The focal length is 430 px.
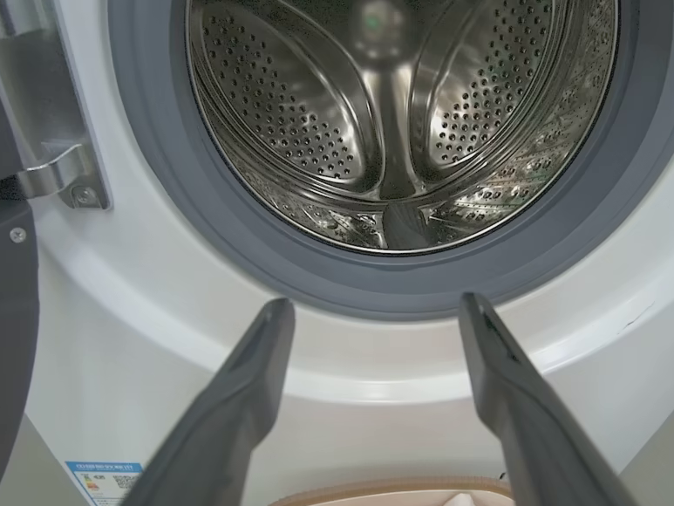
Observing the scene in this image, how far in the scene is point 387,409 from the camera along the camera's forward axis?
0.365 metres

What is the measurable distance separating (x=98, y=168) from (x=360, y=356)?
22.6 cm

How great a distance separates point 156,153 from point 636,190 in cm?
29.9

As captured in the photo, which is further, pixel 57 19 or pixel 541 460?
pixel 57 19

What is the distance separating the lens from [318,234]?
0.347 metres

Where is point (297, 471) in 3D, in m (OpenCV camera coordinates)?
(-0.037, 0.209, 0.423)

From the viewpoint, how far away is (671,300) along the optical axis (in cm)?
29.4

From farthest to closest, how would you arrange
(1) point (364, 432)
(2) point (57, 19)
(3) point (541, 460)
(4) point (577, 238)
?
1. (1) point (364, 432)
2. (4) point (577, 238)
3. (2) point (57, 19)
4. (3) point (541, 460)

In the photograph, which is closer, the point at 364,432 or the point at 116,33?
the point at 116,33

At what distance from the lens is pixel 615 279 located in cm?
30.5

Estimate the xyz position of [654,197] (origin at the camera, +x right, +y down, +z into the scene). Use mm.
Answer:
(216, -37, 265)

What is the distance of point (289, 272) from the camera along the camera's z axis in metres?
0.308

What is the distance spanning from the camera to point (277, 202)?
34.5 cm

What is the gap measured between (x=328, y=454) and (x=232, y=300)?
0.187 metres

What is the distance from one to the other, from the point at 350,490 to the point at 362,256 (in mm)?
203

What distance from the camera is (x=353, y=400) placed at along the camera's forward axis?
356 mm

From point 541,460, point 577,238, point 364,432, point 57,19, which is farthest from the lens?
point 364,432

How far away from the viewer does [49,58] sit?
21.6cm

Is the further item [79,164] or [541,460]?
[79,164]

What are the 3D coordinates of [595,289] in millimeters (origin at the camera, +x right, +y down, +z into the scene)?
(200, 29, 312)

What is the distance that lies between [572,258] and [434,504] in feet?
0.850

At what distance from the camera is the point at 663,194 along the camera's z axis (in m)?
0.263

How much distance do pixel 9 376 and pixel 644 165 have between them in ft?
1.258
